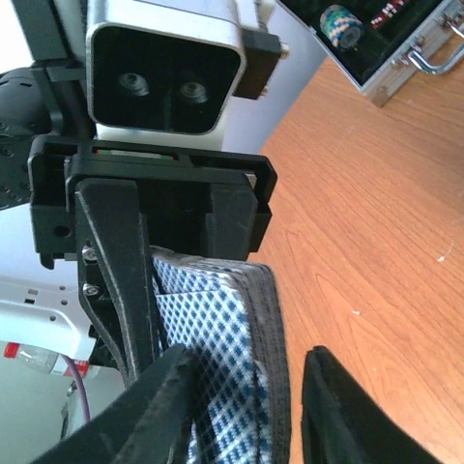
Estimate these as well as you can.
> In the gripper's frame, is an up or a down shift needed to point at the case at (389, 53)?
up
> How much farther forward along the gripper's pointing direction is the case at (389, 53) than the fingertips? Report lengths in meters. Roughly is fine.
0.34 m
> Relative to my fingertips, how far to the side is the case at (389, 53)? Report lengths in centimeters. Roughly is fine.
right: 13 cm
